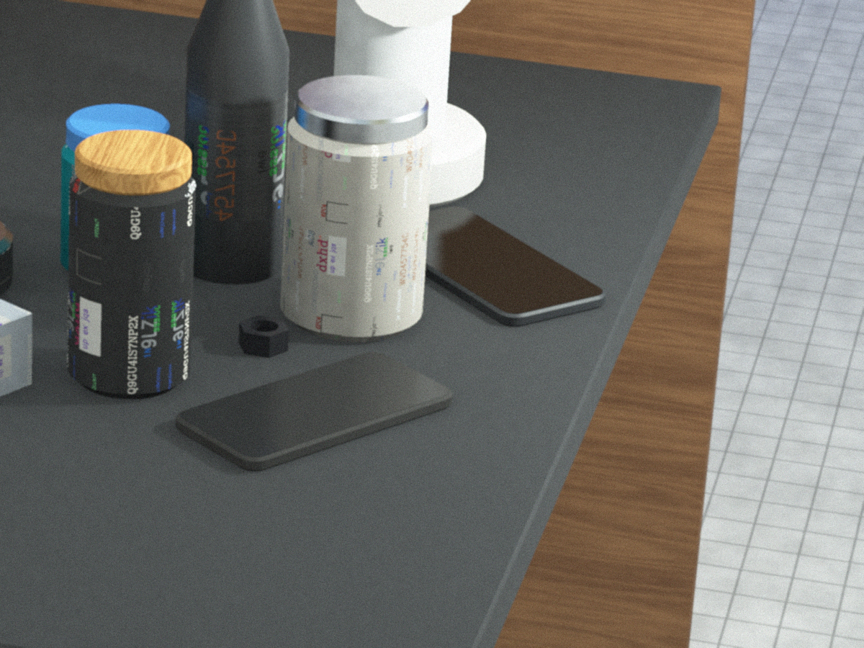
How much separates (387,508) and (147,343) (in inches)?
6.99

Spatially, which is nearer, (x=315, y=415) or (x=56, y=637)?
(x=56, y=637)

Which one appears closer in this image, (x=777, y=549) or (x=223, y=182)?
(x=223, y=182)

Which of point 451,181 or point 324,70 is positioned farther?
point 324,70

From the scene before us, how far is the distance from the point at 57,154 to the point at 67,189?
0.688 ft

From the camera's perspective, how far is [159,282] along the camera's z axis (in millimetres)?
1755

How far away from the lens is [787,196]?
375.7 centimetres

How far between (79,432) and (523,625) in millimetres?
895

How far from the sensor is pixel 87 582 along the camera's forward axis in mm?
1594

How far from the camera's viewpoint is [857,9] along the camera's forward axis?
440.1 cm

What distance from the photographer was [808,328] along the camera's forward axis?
341.5cm

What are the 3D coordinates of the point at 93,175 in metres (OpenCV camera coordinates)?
(-0.181, -0.079, 1.733)

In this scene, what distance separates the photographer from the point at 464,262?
1965 millimetres

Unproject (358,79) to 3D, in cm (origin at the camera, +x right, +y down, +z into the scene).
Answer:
(-4.3, -14.1, 187.3)

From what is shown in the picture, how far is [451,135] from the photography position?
2085mm

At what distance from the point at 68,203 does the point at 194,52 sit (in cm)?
11.7

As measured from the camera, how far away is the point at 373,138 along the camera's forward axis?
1817 millimetres
